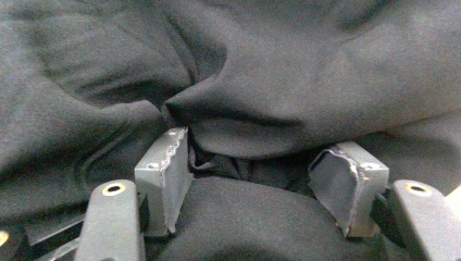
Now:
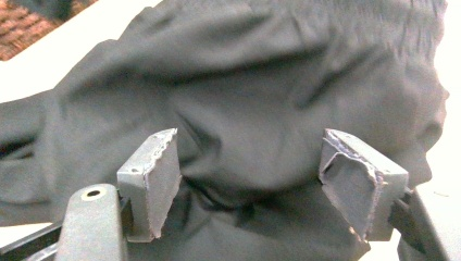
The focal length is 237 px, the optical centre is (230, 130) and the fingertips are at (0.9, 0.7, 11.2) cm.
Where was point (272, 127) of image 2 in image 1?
[303, 48]
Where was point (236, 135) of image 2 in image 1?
[250, 51]
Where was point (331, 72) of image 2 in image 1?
out of view
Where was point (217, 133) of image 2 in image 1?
[225, 45]
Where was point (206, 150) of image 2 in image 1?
[204, 66]
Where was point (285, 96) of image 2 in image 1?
[328, 6]
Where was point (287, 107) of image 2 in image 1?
[329, 21]
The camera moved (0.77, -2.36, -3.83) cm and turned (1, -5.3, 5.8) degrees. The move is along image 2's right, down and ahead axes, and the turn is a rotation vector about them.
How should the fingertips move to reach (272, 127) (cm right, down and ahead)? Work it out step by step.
Match in image 1: (303, 48)
Lens distortion: small
Corrected for the turn = (303, 48) rotated by (-1, 5.3, -5.8) degrees = (318, 42)
Shift in y = 42 − 127 = -85 px
Pixels from centre = 42 − 130 = -88 px
Depth = (focal length × move down − pixels from centre × move ahead) ÷ shift = (237 × (-2.36) − (-88) × (-3.83)) ÷ (-85) = (-559.32 − 337.04) ÷ (-85) = -896.36 ÷ (-85) = 10.5 cm
Right of the camera = (x − centre x) × depth ÷ focal length = (272 − 230) × 10.5 ÷ 237 = 1.9 cm
Down from the camera = (y − centre y) × depth ÷ focal length = (127 − 130) × 10.5 ÷ 237 = -0.1 cm
From the fingertips = (right, down, depth) − fingertips = (1.9, -0.1, 10.5) − (0.9, 0.7, 11.2) = (1.0, -0.8, -0.7) cm
Would closing now pinch that exact spot? yes
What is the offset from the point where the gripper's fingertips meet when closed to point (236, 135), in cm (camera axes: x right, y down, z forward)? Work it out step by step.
Match in image 1: (250, 51)
Lens distortion: small
Corrected for the turn = (250, 51) rotated by (-1, 5.3, -5.8) degrees = (264, 52)
Shift in y = 52 − 135 = -83 px
Pixels from centre = 52 − 130 = -78 px
Depth = (focal length × move down − pixels from centre × move ahead) ÷ shift = (237 × (-2.36) − (-78) × (-3.83)) ÷ (-83) = (-559.32 − 298.74) ÷ (-83) = -858.06 ÷ (-83) = 10.3 cm
Right of the camera = (x − centre x) × depth ÷ focal length = (236 − 230) × 10.3 ÷ 237 = 0.3 cm
Down from the camera = (y − centre y) × depth ÷ focal length = (135 − 130) × 10.3 ÷ 237 = 0.2 cm
From the fingertips = (right, down, depth) − fingertips = (0.3, 0.2, 10.3) − (0.9, 0.7, 11.2) = (-0.6, -0.5, -0.9) cm
Would closing now pinch that exact spot? yes
